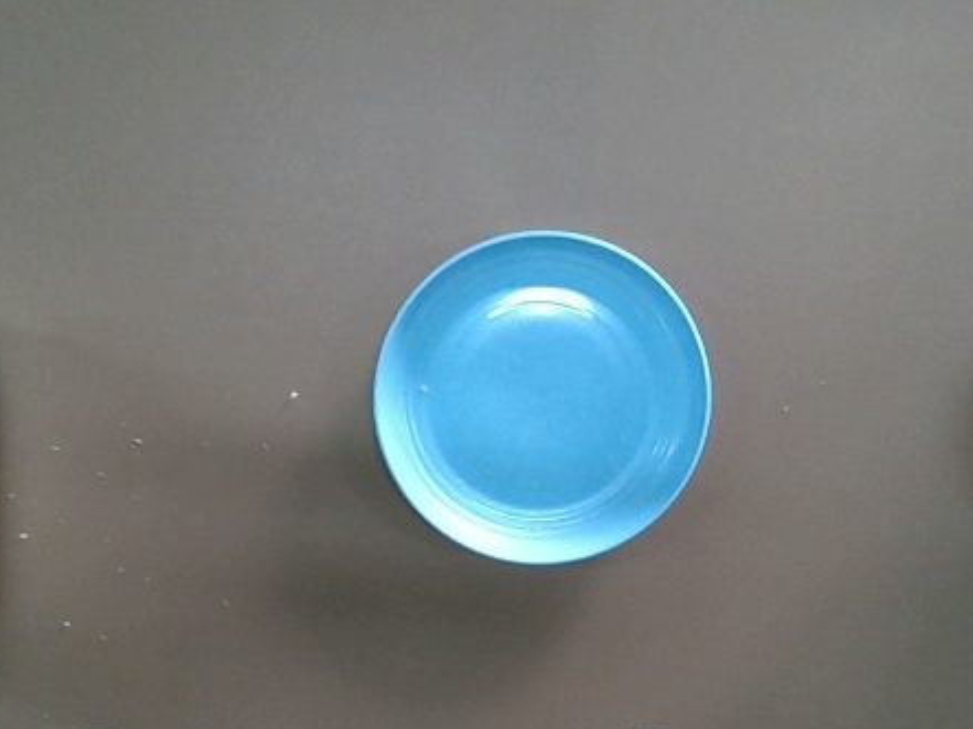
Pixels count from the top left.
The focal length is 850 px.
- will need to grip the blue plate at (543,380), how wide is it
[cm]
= 19.8
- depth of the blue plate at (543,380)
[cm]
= 51.9
